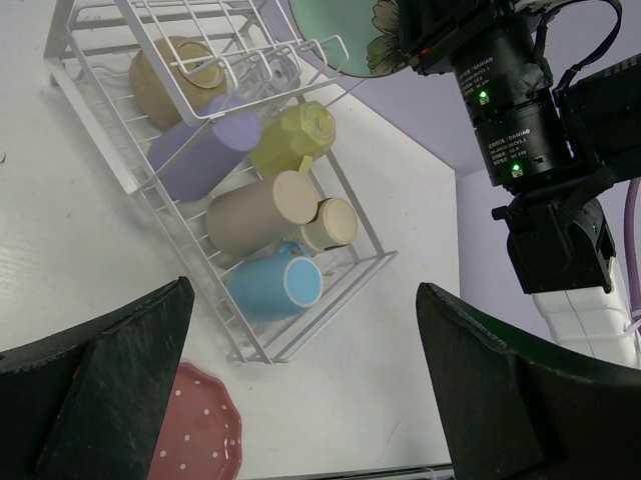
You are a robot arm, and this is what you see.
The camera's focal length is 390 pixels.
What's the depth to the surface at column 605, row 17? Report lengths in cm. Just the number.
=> 61.8
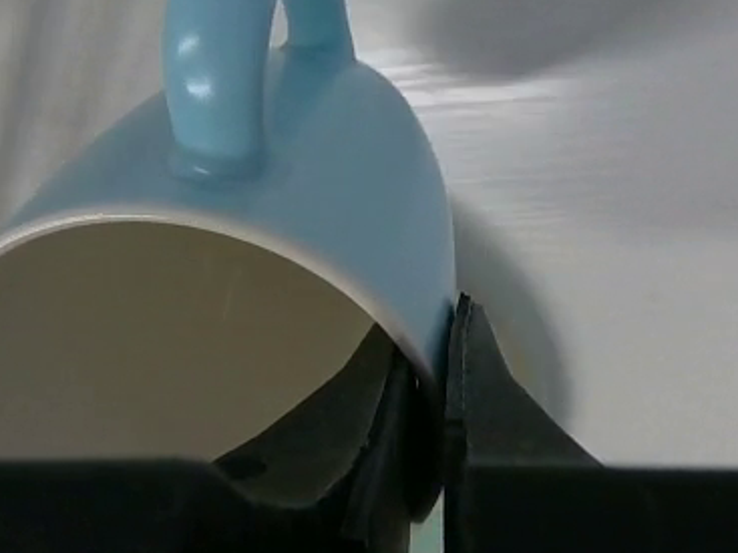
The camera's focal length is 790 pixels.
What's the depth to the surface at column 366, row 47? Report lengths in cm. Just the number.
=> 26.5
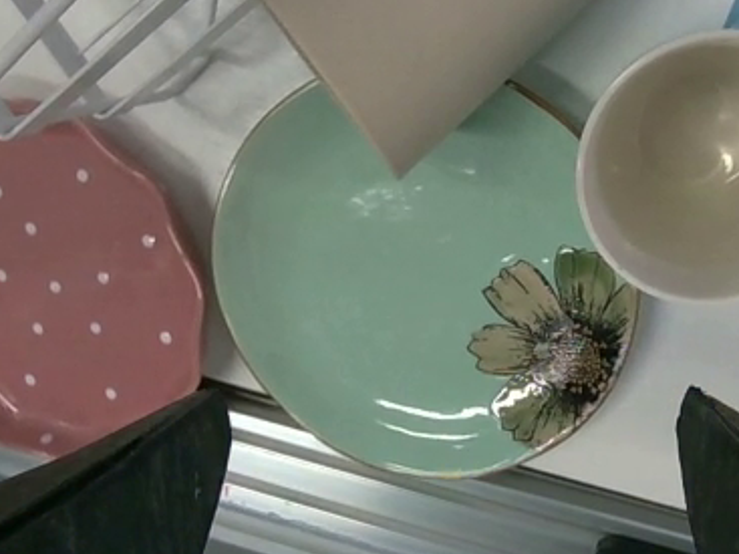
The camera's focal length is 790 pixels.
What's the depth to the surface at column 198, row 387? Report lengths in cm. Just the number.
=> 41.2
